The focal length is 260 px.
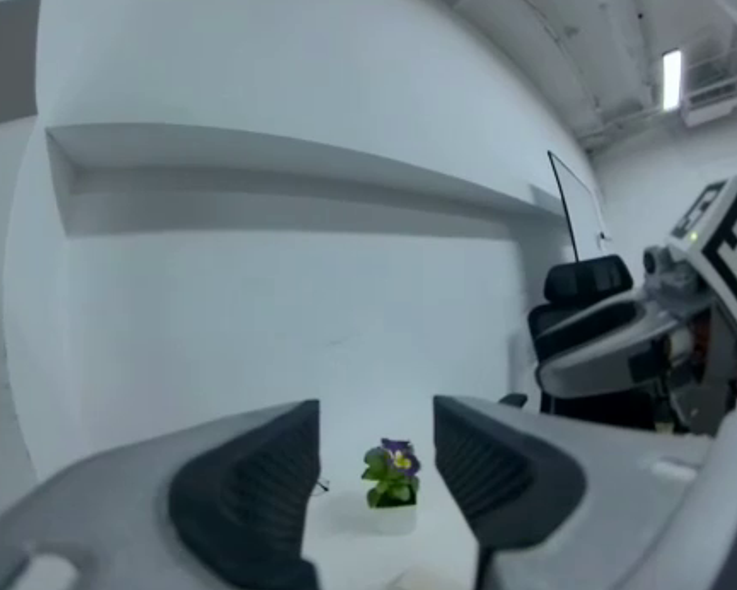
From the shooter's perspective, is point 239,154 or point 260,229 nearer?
point 239,154

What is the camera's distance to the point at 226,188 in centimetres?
49.7

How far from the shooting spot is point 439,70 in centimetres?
78.0

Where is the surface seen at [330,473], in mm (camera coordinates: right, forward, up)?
(-82, 506, -393)

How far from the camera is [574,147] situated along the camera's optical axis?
234.7cm

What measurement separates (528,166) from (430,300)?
0.986 metres

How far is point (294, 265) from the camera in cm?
57.8

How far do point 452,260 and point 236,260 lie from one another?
0.709 m

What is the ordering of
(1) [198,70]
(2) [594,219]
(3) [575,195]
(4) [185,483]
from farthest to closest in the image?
(2) [594,219]
(3) [575,195]
(1) [198,70]
(4) [185,483]

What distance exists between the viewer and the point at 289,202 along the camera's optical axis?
0.580 meters

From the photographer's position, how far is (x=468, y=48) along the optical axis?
102.1cm

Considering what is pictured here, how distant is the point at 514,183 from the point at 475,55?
880 millimetres

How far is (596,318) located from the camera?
0.600ft

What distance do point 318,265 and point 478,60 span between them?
1.531 metres

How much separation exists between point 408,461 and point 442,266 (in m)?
0.657

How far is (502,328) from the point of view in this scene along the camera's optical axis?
1.055 m

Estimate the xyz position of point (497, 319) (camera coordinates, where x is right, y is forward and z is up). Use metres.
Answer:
(0.549, 1.036, -0.111)

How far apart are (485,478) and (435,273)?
81.2 cm

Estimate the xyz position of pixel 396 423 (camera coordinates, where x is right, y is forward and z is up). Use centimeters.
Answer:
(8.1, 70.3, -37.2)

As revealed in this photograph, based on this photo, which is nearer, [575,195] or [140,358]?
[140,358]

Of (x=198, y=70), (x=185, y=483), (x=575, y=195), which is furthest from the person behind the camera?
(x=575, y=195)

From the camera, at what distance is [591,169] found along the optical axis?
293.9 cm

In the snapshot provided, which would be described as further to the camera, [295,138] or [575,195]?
[575,195]
